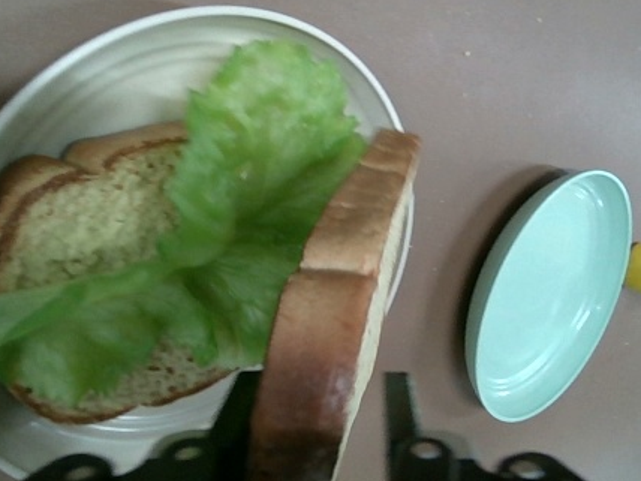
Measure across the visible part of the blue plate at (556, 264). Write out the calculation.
True size ≈ 19.6 cm
Edge pixels: (487, 410), (606, 173)
Size in the image = sqrt((606 - 487)^2 + (410 - 173)^2) = 265 px
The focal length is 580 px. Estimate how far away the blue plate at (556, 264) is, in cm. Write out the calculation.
Distance = focal length * true size / size in the image = 580 * 19.6 / 265 = 42.9 cm
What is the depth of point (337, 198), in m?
0.137
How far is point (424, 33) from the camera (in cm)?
30.4
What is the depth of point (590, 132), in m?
0.450
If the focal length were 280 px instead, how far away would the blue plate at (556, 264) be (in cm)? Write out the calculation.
Distance = focal length * true size / size in the image = 280 * 19.6 / 265 = 20.7 cm
